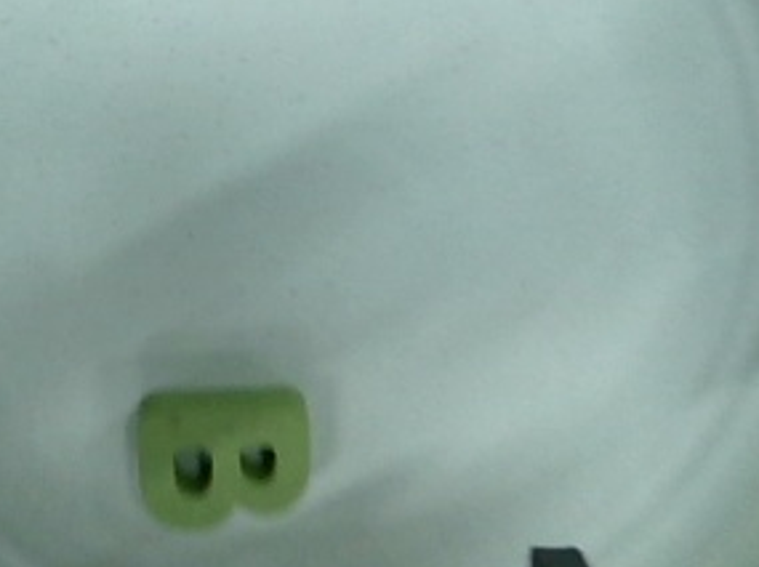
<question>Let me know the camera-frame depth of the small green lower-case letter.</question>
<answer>About 7.2 in.</answer>
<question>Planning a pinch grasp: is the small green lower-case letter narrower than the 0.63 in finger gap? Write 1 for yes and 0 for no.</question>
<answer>0</answer>
